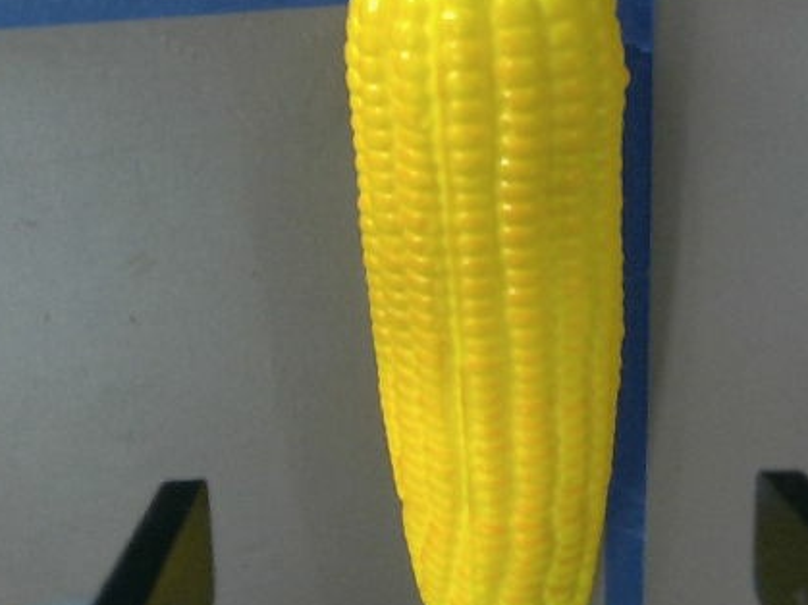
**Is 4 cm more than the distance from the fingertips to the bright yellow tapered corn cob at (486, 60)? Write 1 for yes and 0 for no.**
0

